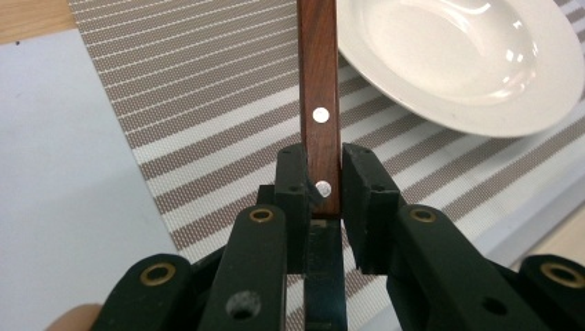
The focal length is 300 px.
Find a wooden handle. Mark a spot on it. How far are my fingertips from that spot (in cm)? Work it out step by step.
Where the fingertips would meet: pixel (319, 170), depth ≈ 11.2 cm
Wooden handle: pixel (318, 17), depth ≈ 10.6 cm
Ahead = object depth − fingertip depth = 10.6 − 11.2 = -0.6 cm
Right of the fingertips ≈ -0.1 cm
Down from the fingertips ≈ -5.5 cm
Straight-line distance = √(ahead² + right² + down²) = √((-0.6)² + (-0.1)² + (-5.5)²) = 5.5 cm
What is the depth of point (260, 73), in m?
0.217
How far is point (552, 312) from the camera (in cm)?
5.2
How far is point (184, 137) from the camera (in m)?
0.189
